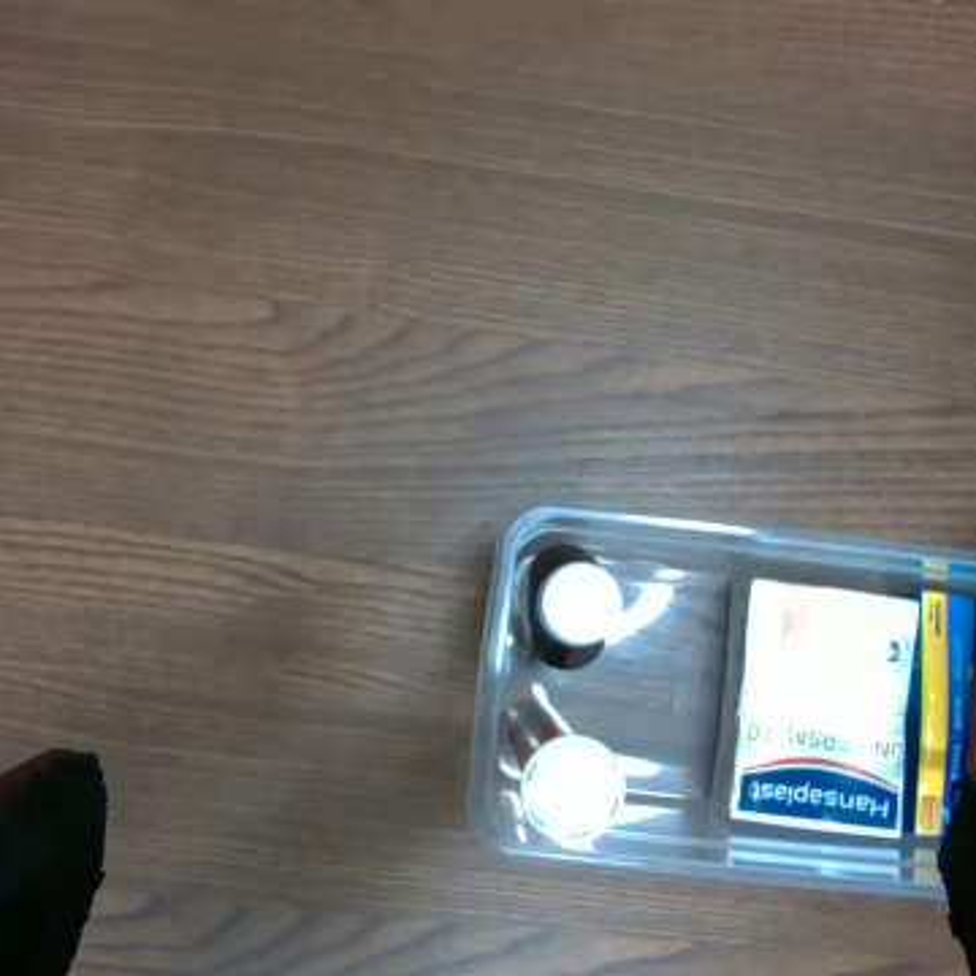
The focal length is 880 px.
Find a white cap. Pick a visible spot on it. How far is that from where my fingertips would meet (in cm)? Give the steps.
Where the fingertips would meet: at (514, 802), depth ≈ 9.5 cm
White cap: at (581, 600), depth ≈ 31.8 cm
Ahead = object depth - fingertip depth = 31.8 - 9.5 = 22.3 cm
Right of the fingertips ≈ 2.2 cm
Down from the fingertips ≈ 0.6 cm
Straight-line distance = √(ahead² + right² + down²) = √(22.3² + 2.2² + 0.6²) = 22.4 cm
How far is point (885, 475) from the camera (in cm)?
46.2
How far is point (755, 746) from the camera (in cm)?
39.4
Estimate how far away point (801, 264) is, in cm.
47.4
